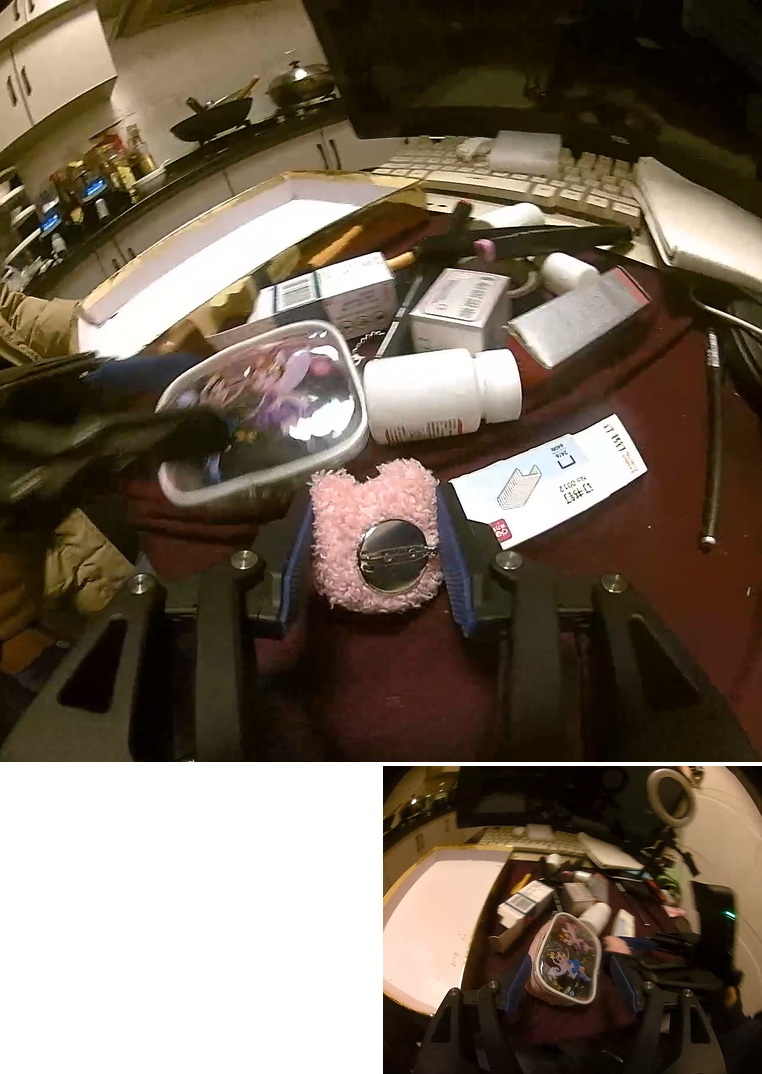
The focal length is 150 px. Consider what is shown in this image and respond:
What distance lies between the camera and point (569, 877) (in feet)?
0.815

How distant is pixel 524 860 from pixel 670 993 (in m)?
0.341

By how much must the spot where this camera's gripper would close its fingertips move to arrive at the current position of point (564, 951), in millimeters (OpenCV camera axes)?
(-6, -6, 3)

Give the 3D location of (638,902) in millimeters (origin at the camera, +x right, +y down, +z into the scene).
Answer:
(161, -46, 321)

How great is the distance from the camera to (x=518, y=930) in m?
0.168

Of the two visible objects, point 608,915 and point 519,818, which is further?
point 519,818

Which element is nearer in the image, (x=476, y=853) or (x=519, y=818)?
(x=476, y=853)

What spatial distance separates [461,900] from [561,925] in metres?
0.170

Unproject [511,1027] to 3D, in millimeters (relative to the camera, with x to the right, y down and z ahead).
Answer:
(-58, 103, 105)

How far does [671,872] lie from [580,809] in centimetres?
34.6

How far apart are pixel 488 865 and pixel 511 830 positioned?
15.2 cm

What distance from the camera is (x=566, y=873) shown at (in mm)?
241

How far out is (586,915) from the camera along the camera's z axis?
19.4cm

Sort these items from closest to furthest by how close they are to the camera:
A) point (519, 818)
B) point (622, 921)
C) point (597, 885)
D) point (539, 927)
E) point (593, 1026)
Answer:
1. point (593, 1026)
2. point (539, 927)
3. point (622, 921)
4. point (597, 885)
5. point (519, 818)

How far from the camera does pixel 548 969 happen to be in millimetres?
116

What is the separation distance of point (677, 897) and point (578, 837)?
35.2 cm

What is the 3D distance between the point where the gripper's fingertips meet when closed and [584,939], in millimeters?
32

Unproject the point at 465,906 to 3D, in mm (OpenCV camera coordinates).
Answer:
(-159, -22, 178)

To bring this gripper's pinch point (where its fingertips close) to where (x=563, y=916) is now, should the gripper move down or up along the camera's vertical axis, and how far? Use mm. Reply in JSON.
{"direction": "up", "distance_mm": 40}

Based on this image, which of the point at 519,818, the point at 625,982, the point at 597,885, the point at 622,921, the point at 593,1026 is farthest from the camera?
the point at 519,818

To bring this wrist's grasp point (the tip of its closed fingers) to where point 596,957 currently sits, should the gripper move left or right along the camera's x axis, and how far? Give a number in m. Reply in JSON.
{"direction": "right", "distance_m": 0.026}

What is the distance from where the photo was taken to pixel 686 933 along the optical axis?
162 millimetres

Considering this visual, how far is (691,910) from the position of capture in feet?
1.093

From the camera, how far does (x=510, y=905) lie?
0.164 m

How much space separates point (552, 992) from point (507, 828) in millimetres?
423

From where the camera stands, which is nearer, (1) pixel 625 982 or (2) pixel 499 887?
(1) pixel 625 982

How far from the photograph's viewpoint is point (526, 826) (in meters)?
0.335
